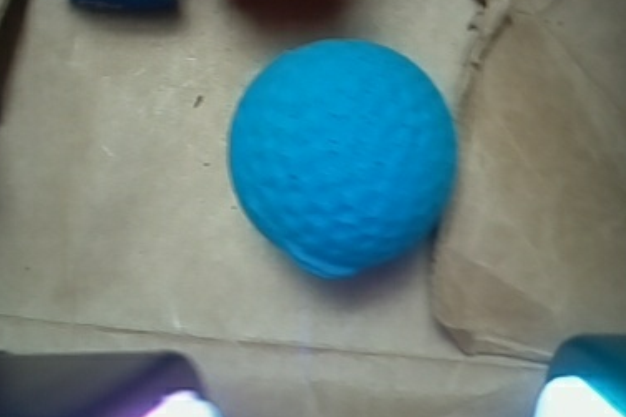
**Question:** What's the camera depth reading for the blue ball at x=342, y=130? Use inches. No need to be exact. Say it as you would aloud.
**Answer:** three inches

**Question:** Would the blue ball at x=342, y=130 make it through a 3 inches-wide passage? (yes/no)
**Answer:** yes

